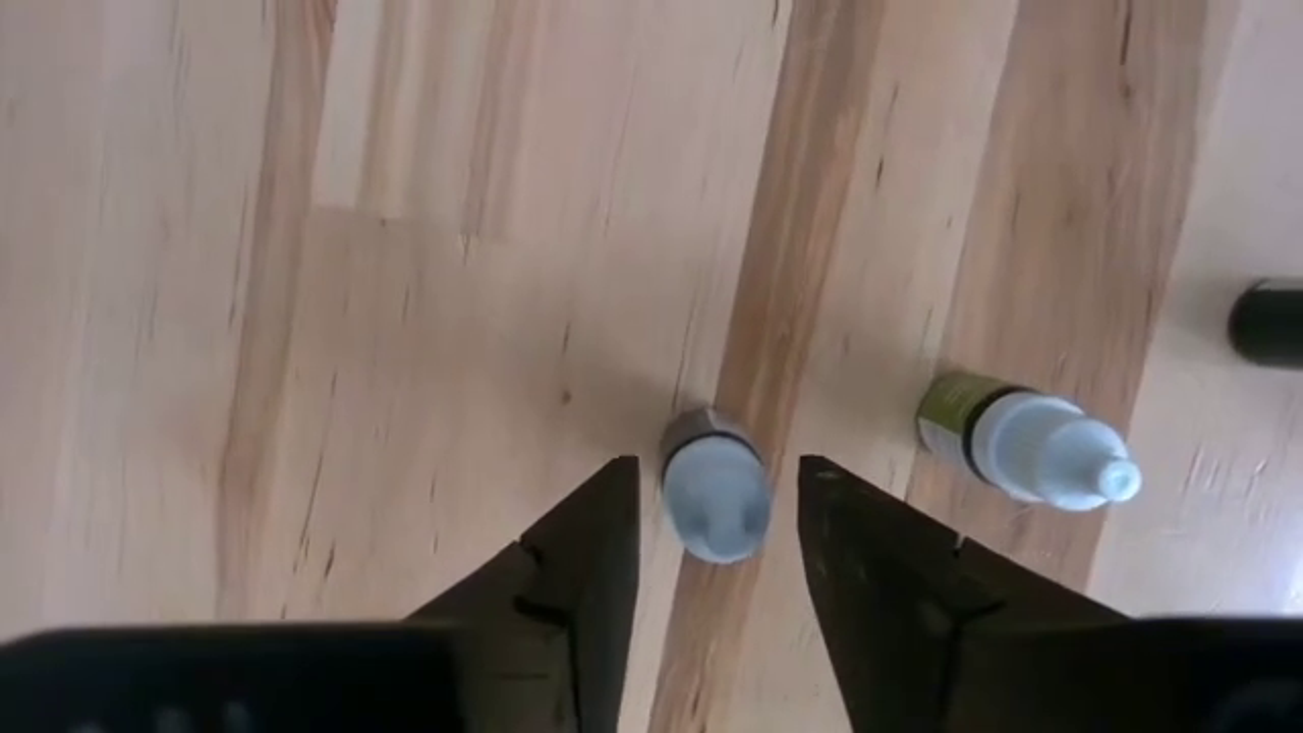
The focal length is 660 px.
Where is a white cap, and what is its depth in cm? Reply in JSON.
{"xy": [1051, 455], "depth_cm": 10.1}
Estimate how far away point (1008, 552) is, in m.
0.142
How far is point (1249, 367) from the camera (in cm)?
13.9
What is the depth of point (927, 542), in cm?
7.3
